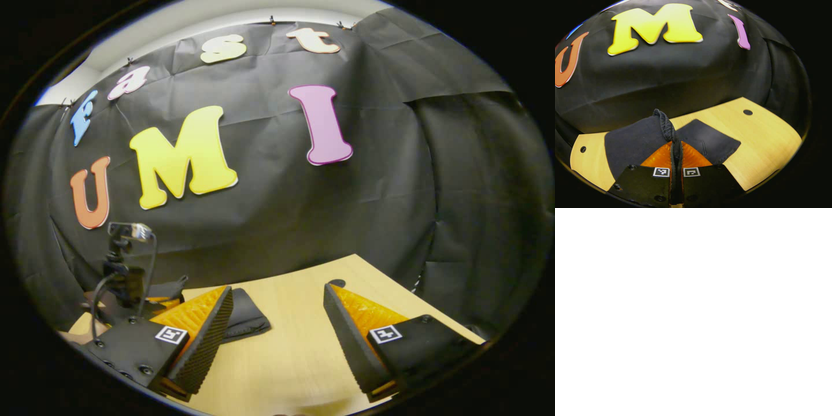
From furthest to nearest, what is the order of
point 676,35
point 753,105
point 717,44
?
point 753,105
point 717,44
point 676,35

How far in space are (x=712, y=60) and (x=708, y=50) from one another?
0.05m

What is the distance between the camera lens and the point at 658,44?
0.20 meters

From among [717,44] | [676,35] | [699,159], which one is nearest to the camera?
[699,159]

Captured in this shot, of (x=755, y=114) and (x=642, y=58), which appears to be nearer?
(x=642, y=58)

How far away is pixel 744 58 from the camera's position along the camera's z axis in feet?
1.23

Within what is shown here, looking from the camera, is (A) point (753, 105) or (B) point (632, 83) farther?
(A) point (753, 105)

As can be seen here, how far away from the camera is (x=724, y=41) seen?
0.28m

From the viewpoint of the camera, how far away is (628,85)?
8.88 inches

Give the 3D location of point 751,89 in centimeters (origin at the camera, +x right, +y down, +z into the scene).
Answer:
(40.5, -10.8, 54.0)

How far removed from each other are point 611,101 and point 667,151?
0.28 metres

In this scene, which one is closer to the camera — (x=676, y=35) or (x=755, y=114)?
(x=676, y=35)

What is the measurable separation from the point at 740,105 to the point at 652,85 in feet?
1.38

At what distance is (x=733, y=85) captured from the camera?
17.11 inches

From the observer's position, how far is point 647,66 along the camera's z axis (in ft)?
0.73

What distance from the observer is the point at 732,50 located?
0.32 metres

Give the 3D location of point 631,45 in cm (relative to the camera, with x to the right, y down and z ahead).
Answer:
(-16.0, -18.9, 16.0)

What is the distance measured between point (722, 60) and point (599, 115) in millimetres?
552

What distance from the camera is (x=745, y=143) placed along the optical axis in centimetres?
22.9

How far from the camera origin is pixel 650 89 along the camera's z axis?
269 millimetres

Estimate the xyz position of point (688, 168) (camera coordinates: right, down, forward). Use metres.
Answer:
(-0.001, 0.065, 0.065)

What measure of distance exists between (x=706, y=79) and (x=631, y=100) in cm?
28.8

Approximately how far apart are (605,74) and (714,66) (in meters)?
0.39
